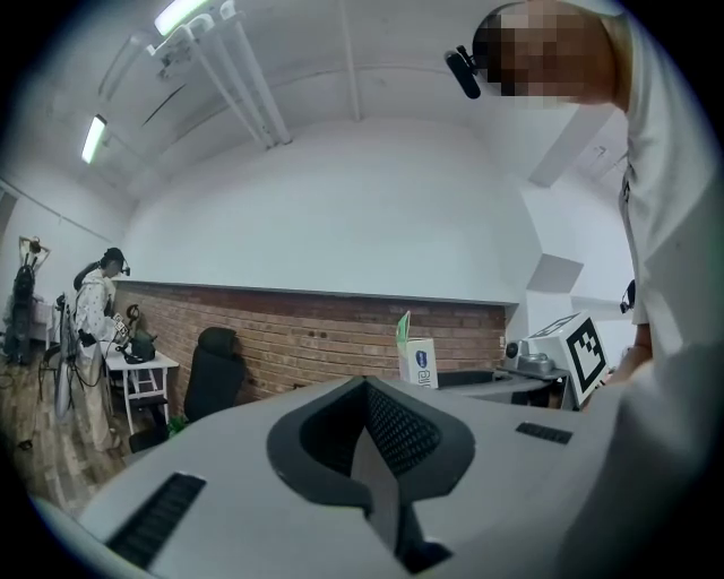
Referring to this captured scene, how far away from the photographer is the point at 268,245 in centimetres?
98.4

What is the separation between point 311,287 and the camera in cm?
88.4

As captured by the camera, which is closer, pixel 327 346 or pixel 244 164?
pixel 327 346

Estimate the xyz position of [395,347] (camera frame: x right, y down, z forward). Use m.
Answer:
(0.190, 0.331, 0.901)

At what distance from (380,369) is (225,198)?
1835 mm

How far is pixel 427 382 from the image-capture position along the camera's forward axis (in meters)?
0.123

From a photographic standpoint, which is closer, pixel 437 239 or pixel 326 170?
pixel 437 239

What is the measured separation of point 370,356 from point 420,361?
84.0cm

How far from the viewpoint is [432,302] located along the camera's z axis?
93.7cm

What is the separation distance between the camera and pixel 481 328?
868 mm

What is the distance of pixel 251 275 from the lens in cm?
94.7

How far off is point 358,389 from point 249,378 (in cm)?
123.0

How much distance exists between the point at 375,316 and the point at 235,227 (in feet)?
3.880

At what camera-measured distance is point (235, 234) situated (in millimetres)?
1048

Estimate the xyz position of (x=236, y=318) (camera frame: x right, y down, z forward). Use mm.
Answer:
(-878, 217, 1046)

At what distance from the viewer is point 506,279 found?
78.4 cm

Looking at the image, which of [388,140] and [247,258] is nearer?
[247,258]

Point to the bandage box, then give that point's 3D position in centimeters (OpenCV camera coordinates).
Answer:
(417, 360), at (4.6, 5.8, 12.7)
